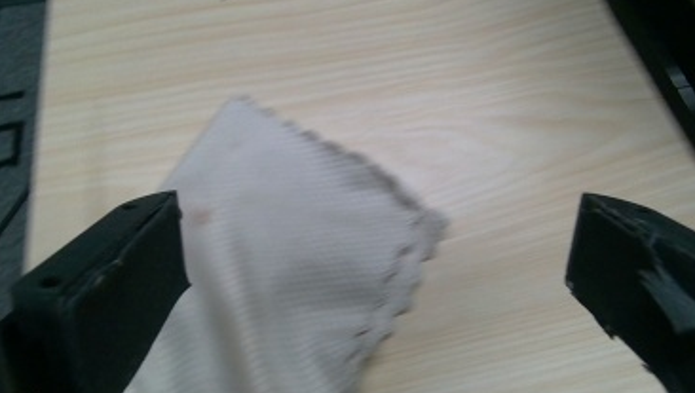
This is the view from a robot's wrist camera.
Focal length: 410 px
Give the depth of the spot at pixel column 519, row 338 relative to the camera. I need it in inches.
Answer:
6.9 in.
Give the depth of the spot at pixel column 445, row 374 relative to the camera. I need it in inches.
Answer:
6.7 in.
Give the depth of the spot at pixel column 192, row 274 relative to the camera. I need it in inches.
Answer:
7.3 in.
Give the depth of the spot at pixel column 671, row 209 relative to the camera. I need it in inches.
Answer:
7.8 in.
Give the depth of the spot at pixel column 517, row 361 relative to the camera. I need it in inches.
Answer:
6.7 in.
Give the depth of the spot at pixel column 365, row 56 relative to the camera. I need it in inches.
Answer:
9.0 in.
How far off is the spot at pixel column 356, row 194 from whoever took this picture in inches?
Answer:
7.8 in.
